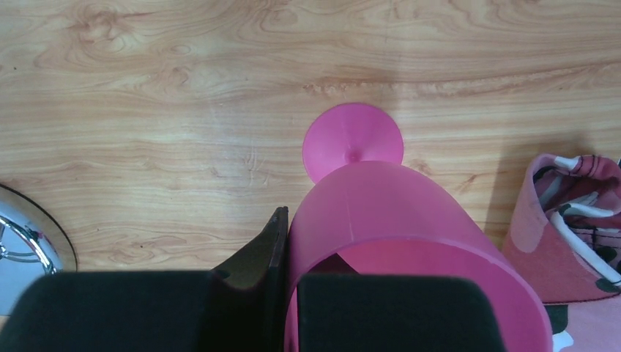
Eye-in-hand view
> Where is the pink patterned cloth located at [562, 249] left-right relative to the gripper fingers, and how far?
Right: 0.154 m.
